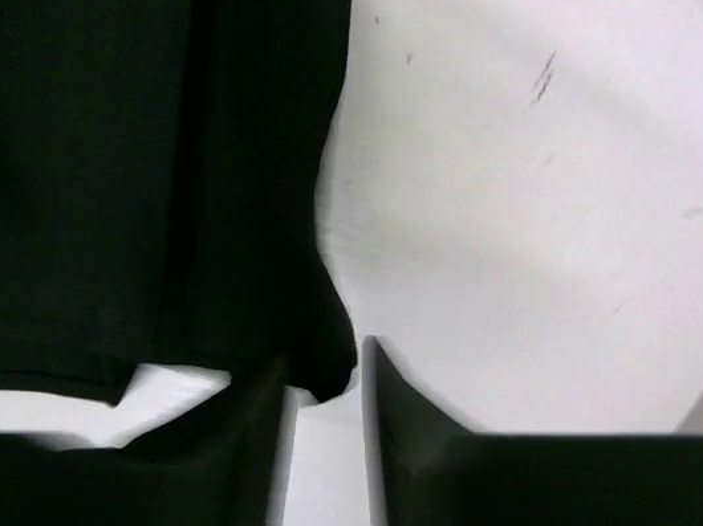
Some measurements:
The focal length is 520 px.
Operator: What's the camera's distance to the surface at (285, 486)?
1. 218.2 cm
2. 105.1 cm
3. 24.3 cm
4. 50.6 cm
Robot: 3.
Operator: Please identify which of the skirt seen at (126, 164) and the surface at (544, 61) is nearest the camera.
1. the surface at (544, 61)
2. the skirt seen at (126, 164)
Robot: 2.
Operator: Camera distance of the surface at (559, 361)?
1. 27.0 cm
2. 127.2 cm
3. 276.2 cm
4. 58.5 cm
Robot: 1.
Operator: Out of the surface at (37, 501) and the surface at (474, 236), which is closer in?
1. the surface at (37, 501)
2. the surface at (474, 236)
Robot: 1.
